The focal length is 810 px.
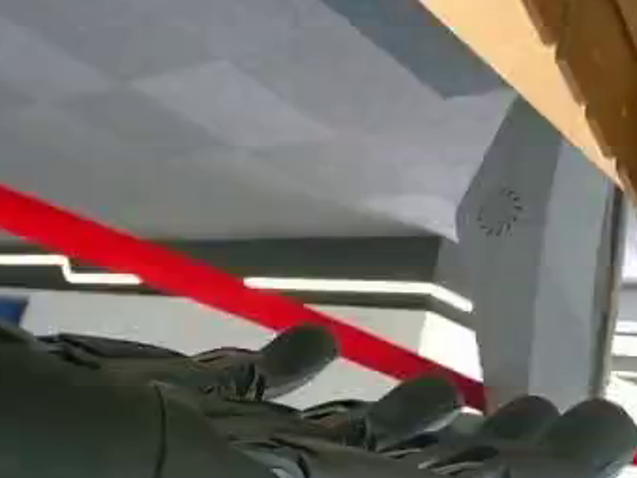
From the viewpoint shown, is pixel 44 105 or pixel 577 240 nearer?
pixel 577 240

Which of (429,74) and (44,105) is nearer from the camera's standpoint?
(429,74)

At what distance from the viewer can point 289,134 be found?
279.2 centimetres

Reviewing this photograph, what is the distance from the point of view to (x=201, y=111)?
2.784m

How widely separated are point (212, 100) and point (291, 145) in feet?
1.147

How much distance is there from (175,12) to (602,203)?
4.116 feet

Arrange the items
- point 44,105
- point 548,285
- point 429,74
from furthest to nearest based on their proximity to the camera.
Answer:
point 44,105
point 429,74
point 548,285

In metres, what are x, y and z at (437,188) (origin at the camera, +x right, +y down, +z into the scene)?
(0.445, -0.188, 2.961)

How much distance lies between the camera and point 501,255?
1386 millimetres

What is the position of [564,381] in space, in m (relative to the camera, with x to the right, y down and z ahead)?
(0.426, 0.246, 1.364)

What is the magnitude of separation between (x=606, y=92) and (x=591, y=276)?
4.128ft

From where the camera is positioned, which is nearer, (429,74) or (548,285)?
(548,285)

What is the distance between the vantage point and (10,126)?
3.397 m

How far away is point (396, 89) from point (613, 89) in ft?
6.736

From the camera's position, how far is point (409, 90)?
2.275m

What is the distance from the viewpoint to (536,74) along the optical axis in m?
0.448

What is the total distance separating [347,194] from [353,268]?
647 millimetres

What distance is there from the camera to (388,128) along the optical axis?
2552 millimetres

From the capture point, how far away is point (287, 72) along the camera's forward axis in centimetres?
235.8

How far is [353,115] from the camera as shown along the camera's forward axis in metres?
2.534

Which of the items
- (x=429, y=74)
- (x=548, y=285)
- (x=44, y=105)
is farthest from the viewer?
(x=44, y=105)

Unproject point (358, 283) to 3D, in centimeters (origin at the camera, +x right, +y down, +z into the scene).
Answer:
(19.9, 20.5, 377.1)

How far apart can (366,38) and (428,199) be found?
1.139m
